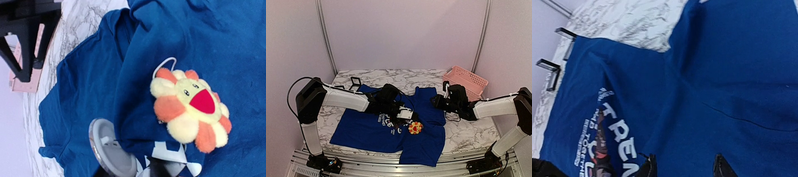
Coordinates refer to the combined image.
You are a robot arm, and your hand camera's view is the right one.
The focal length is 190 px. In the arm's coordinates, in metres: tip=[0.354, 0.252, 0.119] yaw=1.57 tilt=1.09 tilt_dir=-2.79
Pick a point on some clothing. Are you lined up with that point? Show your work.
Clothing: at (744, 75)
Going straight down, the gripper lands at: (738, 161)
Error right in the picture: about 0.017 m
Error up in the picture: about 0.083 m
Picture right, in the arm's axes = (cos(yaw), sin(yaw)) = (cos(1.57), sin(1.57)) = (0.001, 1.000)
Picture up, in the arm's axes = (-sin(yaw), cos(yaw)) = (-1.000, 0.001)
Move = error right * picture right + error up * picture up = 0.017 * (0.001, 1.000) + 0.083 * (-1.000, 0.001) = (-0.083, 0.017) m
Goal = tip + move = (0.354, 0.252) + (-0.083, 0.017) = (0.271, 0.269) m
Length of the move = sqrt((-0.083)^2 + 0.017^2) = 0.085 m
Lined up (within 0.02 m)? 0.085 >= 0.02, so no
